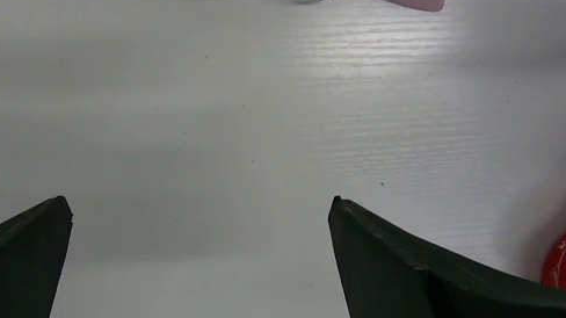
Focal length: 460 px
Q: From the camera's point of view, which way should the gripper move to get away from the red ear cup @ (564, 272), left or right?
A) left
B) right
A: A)
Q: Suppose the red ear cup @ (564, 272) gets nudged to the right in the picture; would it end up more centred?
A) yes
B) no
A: B)
